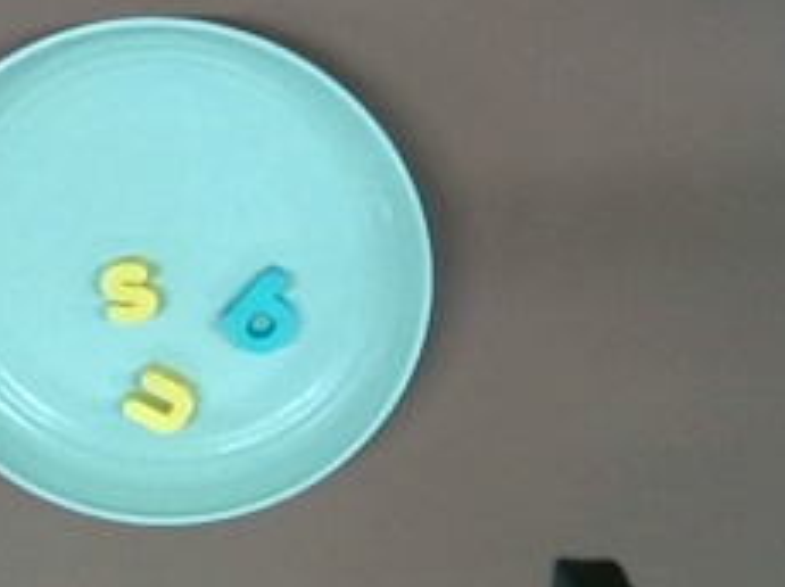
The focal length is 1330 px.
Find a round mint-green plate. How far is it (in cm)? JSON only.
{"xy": [199, 151], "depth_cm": 48.7}
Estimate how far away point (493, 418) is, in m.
0.52
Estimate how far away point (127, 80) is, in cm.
47.9
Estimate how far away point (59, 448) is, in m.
0.51
